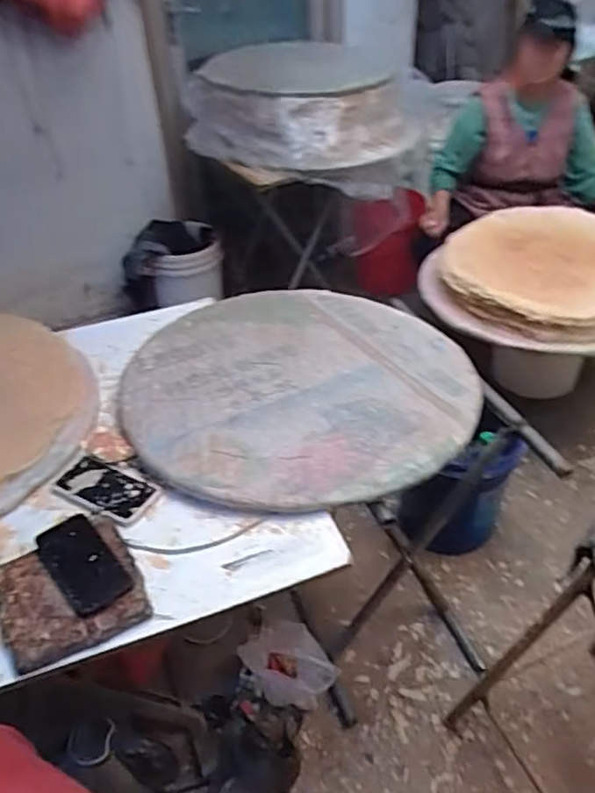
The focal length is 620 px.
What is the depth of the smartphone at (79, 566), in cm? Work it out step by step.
Edges: (55, 525), (110, 606)
Real size parallel to the image plane ≈ 13.3 cm
Size in pixels = √((110 − 55)² + (606 − 525)²) = 98 px
Depth = focal length × real size / size in pixels = 620 × 13.3 / 98 = 84.1 cm
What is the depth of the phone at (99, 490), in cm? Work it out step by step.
Edges: (65, 472), (145, 509)
Real size parallel to the image plane ≈ 13.8 cm
Size in pixels = √((145 − 65)² + (509 − 472)²) = 88 px
Depth = focal length × real size / size in pixels = 620 × 13.8 / 88 = 97.2 cm
